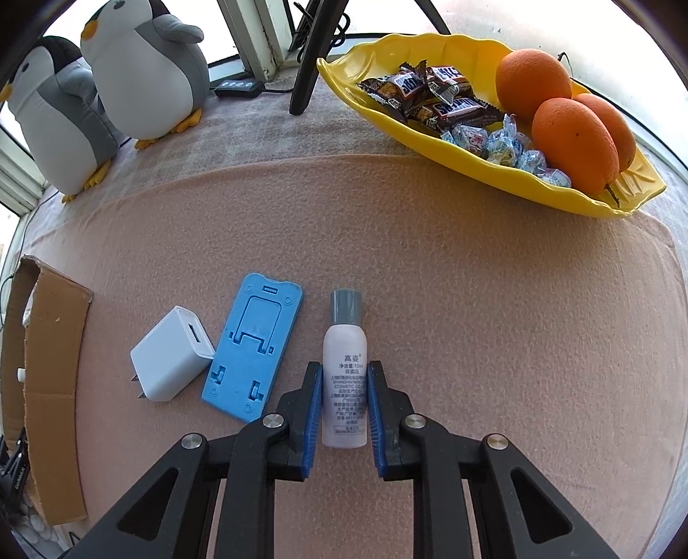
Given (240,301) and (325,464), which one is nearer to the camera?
(325,464)

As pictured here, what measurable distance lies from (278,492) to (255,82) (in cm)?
35.4

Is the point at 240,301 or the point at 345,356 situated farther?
the point at 240,301

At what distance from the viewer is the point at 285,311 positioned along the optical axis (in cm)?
13.4

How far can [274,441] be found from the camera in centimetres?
6.7

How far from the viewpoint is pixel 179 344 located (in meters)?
0.117

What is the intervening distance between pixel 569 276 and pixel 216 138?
0.994ft

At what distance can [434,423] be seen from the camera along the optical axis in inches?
2.82

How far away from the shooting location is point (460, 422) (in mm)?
110

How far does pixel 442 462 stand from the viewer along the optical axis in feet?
0.180

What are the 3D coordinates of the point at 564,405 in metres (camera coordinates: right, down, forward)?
(0.127, 0.068, 0.102)

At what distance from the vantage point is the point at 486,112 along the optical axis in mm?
158

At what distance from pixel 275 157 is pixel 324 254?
0.315 feet

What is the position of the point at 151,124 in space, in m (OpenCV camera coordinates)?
(-0.207, -0.174, 0.201)

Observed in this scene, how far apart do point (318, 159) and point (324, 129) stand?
1.47 inches

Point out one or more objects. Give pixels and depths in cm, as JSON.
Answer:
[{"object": "small bottle", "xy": [345, 367], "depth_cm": 10.6}, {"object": "blue phone stand", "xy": [254, 352], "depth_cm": 12.7}, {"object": "white charger", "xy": [172, 354], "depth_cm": 11.6}]

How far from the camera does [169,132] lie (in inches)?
9.18

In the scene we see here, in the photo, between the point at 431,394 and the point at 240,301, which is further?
the point at 240,301
